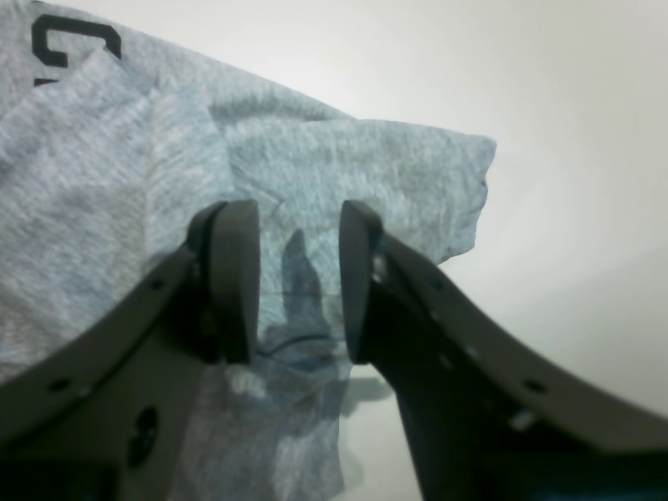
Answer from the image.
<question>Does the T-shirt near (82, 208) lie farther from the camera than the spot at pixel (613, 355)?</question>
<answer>no</answer>
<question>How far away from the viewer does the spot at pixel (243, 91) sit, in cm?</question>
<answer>16.1 centimeters</answer>
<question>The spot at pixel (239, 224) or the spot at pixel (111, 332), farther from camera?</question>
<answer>the spot at pixel (239, 224)</answer>
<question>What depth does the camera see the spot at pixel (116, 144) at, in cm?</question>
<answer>14.4 centimeters</answer>
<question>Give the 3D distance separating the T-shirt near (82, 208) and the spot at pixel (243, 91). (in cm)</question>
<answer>8.0 centimeters</answer>
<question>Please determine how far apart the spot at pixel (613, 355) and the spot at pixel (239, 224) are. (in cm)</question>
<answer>25.4 centimeters</answer>
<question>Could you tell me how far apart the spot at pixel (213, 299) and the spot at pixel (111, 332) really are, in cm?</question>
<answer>2.4 centimeters</answer>
